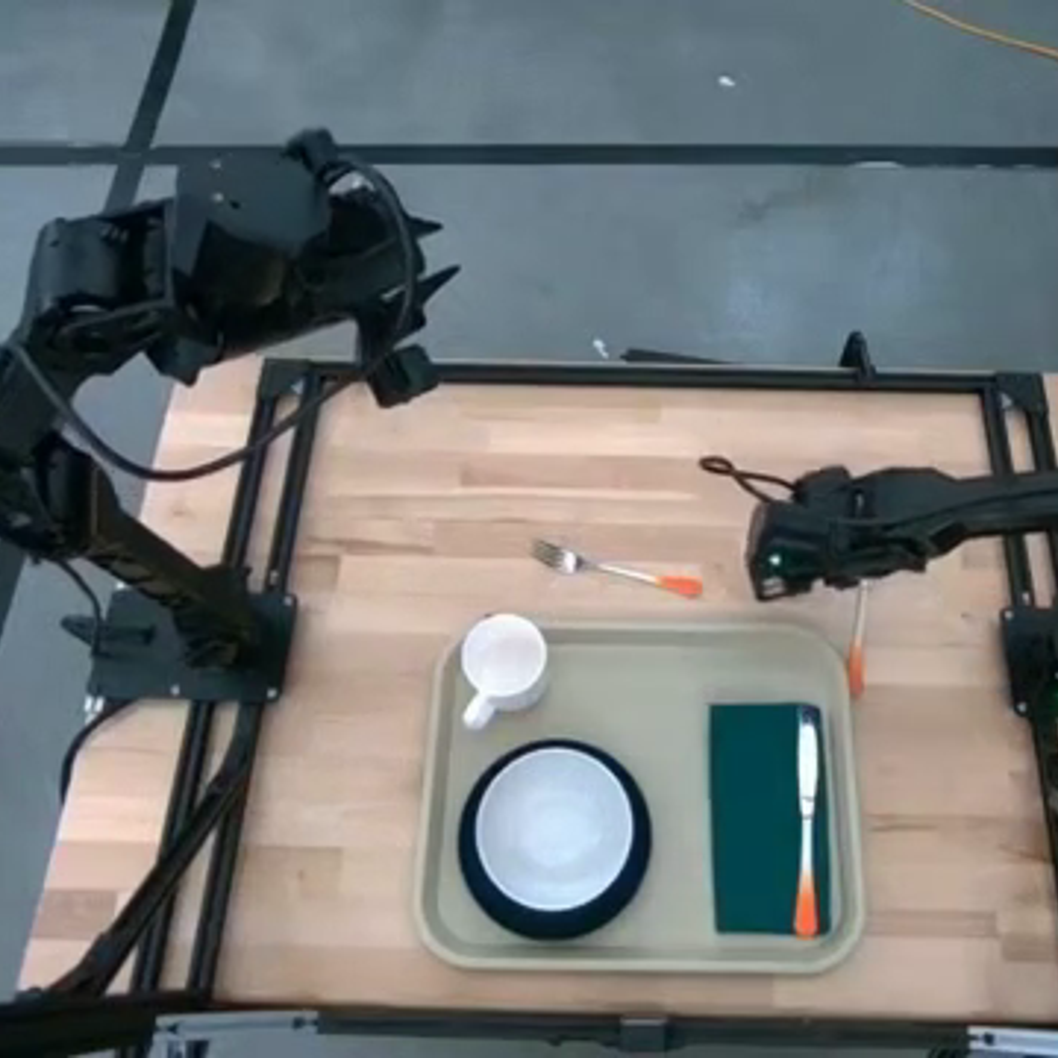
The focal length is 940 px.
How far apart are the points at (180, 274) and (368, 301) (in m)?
0.113
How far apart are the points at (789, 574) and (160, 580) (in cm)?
57.6
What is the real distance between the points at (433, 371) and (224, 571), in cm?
42.0
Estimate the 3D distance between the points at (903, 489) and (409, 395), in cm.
39.6
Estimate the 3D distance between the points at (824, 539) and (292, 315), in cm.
46.6
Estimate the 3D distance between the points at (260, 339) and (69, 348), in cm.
10.0
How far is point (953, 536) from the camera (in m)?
0.751
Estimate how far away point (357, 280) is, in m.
0.570
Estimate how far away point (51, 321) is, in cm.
49.7
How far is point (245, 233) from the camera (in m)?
0.476
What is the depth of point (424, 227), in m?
0.666
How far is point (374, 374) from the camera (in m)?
0.637
